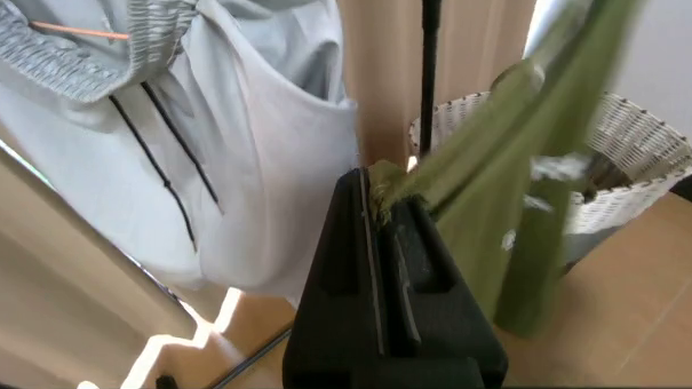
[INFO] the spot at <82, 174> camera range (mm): 430
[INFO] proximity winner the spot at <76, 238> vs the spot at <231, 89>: spot at <231, 89>
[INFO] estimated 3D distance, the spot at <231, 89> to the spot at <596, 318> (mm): 1068
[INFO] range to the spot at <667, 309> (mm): 952
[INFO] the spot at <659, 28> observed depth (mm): 1021
